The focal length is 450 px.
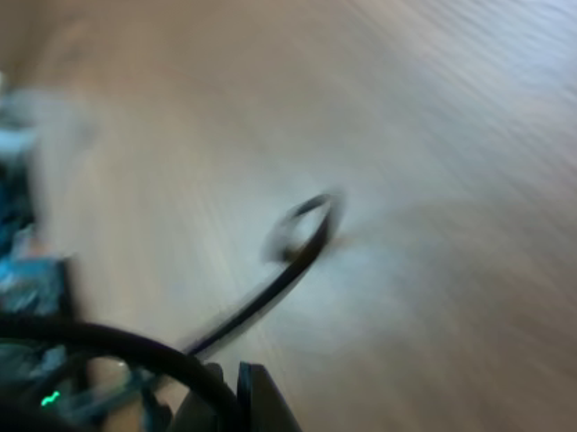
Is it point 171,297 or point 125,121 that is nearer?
point 171,297

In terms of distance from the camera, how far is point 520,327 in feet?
0.450

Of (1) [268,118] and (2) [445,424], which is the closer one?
(2) [445,424]

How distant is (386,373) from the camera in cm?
16.6

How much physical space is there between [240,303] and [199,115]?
11.8 cm

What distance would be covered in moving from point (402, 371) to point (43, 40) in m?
0.619

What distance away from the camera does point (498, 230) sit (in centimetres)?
14.4

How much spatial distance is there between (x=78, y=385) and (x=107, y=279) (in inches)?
3.54

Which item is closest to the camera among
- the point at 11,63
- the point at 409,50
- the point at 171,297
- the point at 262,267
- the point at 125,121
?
the point at 409,50

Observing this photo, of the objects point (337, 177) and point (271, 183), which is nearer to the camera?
point (337, 177)

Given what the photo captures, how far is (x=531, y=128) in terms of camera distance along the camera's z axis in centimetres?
13.9

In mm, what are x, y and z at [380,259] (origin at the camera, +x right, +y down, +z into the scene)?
(34, 16, 172)

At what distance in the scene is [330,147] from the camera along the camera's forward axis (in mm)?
194

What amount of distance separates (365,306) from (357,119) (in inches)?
2.91

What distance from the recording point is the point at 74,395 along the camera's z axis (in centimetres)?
34.3

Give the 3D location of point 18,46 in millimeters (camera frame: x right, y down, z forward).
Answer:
(-408, -258, 637)

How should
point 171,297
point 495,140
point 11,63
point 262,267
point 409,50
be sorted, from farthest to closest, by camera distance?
1. point 11,63
2. point 171,297
3. point 262,267
4. point 409,50
5. point 495,140

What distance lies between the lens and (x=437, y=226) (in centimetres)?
15.7

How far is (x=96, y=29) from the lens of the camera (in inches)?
16.43

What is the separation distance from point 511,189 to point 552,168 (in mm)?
12

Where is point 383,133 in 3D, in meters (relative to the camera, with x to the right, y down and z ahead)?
(0.035, -0.031, 0.175)

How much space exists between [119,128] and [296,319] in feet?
0.796

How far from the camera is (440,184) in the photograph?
0.158 meters
